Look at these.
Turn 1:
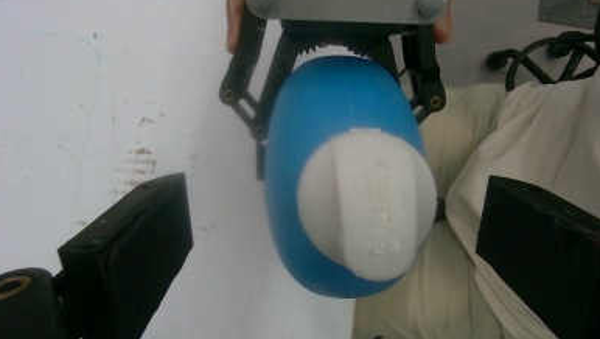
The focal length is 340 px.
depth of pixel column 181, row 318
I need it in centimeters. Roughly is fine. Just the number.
34
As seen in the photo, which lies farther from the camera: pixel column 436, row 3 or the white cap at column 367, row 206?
pixel column 436, row 3
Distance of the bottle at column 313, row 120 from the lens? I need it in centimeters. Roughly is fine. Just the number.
9
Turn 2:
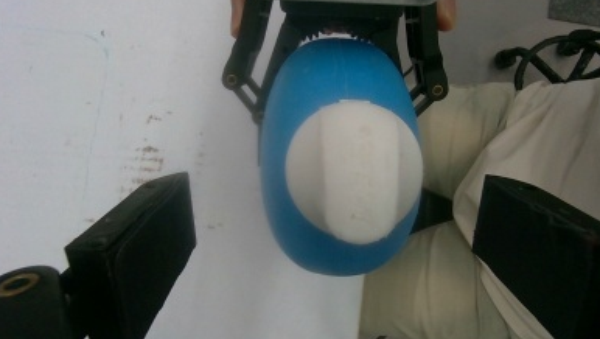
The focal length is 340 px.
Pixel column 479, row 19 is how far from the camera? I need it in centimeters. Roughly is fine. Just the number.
111
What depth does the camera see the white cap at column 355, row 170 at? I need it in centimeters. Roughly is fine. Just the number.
7
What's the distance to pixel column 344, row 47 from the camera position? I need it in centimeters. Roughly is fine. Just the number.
12
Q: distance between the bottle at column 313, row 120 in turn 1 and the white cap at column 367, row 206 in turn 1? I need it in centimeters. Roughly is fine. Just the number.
4
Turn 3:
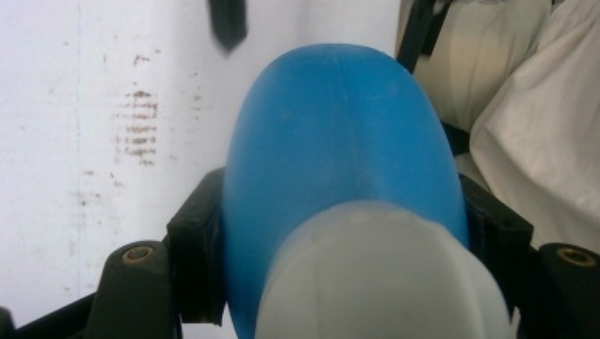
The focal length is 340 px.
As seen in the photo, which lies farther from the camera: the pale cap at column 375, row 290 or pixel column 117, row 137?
pixel column 117, row 137
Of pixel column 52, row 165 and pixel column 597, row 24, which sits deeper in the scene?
pixel column 597, row 24
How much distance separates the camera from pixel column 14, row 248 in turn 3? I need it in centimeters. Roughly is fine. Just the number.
34
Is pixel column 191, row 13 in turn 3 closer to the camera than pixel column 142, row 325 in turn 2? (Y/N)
N.
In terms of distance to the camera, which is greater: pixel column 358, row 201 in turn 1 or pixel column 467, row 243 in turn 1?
pixel column 467, row 243 in turn 1
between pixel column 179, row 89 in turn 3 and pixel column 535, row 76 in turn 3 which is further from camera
pixel column 535, row 76 in turn 3
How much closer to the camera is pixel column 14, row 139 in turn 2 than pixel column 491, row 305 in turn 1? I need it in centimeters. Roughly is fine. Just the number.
7
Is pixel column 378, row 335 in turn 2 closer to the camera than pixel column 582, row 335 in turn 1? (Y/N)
N.
